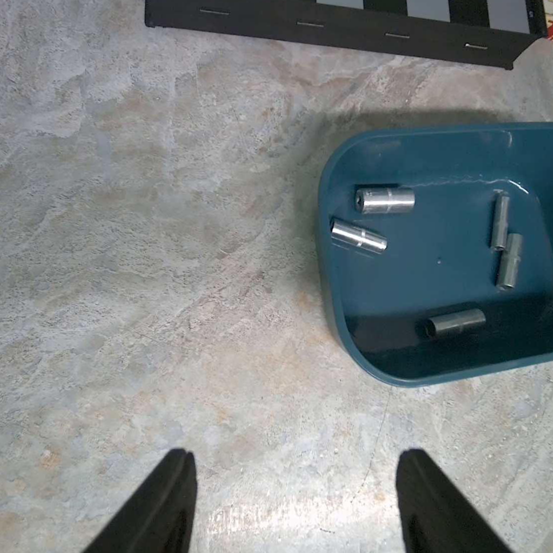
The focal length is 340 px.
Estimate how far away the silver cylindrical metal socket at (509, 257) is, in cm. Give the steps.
Physical span ~ 4.9 cm
Endpoints: (505, 289), (514, 233)
Span in the image = sqrt((514 - 505)**2 + (289 - 233)**2) = 57 px
Depth = focal length * physical span / span in the image = 340 * 4.9 / 57 = 29.2 cm
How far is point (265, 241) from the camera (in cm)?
27.5
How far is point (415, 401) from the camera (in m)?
0.277
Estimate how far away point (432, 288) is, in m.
0.293
